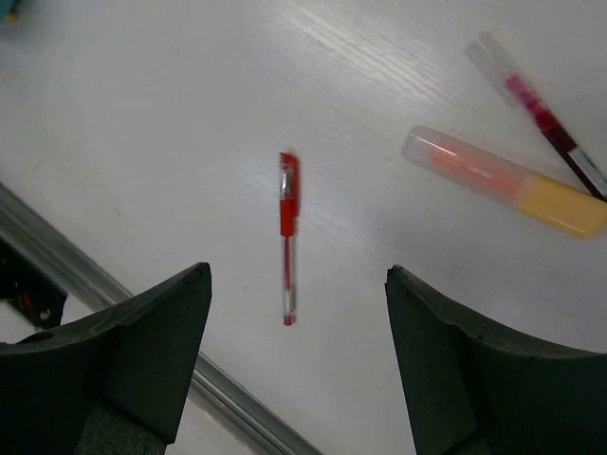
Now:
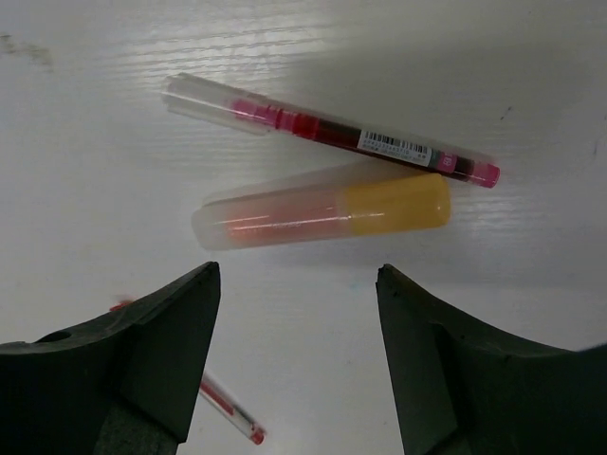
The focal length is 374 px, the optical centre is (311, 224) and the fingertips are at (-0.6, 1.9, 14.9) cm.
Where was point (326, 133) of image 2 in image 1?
[555, 132]
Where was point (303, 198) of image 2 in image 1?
[503, 165]
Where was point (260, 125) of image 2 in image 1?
[516, 100]
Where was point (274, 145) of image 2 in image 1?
[511, 118]
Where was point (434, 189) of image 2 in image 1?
[597, 213]
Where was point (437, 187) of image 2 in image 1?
[600, 213]
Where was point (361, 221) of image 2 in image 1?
[530, 203]
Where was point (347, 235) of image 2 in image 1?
[511, 207]
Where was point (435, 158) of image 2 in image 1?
out of view
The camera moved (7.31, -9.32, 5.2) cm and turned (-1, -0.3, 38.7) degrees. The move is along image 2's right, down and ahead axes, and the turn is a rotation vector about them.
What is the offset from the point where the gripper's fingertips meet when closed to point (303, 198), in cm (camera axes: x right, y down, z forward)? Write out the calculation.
In image 1: (503, 165)
Lens distortion: small
With the camera's turn undone = (503, 165) rotated by (1, 0.3, -38.7) degrees = (425, 50)
Shift in y = 50 - 198 = -148 px
Pixels from centre = 50 - 224 = -174 px
Depth = (focal length * move down - pixels from centre * move ahead) / shift = (374 * (-9.32) - (-174) * 5.2) / (-148) = (-3485.68 - (-904.8)) / (-148) = -2580.88 / (-148) = 17.4 cm
Right of the camera = (x - centre x) * depth / focal length = (303 - 311) * 17.4 / 374 = -0.4 cm
Down from the camera = (y - centre y) * depth / focal length = (198 - 224) * 17.4 / 374 = -1.2 cm
From the fingertips = (right, down, depth) - fingertips = (-0.4, -1.2, 17.4) - (-0.6, 1.9, 14.9) = (0.2, -3.1, 2.5) cm
Between the fingers? no
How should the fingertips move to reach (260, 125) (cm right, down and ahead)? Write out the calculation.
In image 1: (516, 100)
Lens distortion: small
With the camera's turn undone = (516, 100) rotated by (1, 0.3, -38.7) degrees = (394, -10)
Shift in y = -10 - 125 = -135 px
Pixels from centre = -10 - 224 = -234 px
Depth = (focal length * move down - pixels from centre * move ahead) / shift = (374 * (-9.32) - (-234) * 5.2) / (-135) = (-3485.68 - (-1216.8)) / (-135) = -2268.88 / (-135) = 16.8 cm
Right of the camera = (x - centre x) * depth / focal length = (260 - 311) * 16.8 / 374 = -2.3 cm
Down from the camera = (y - centre y) * depth / focal length = (125 - 224) * 16.8 / 374 = -4.4 cm
From the fingertips = (right, down, depth) - fingertips = (-2.3, -4.4, 16.8) - (-0.6, 1.9, 14.9) = (-1.7, -6.3, 1.9) cm
Between the fingers? no
